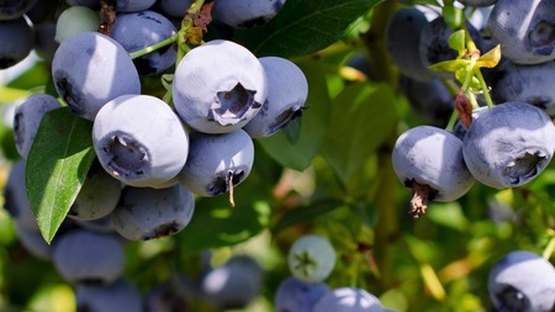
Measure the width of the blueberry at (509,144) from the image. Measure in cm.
about 1.6 cm
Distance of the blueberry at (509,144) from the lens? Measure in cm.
about 24.4 cm
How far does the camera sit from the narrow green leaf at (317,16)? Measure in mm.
about 266 mm
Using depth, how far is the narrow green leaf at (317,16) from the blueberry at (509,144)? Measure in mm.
about 45 mm
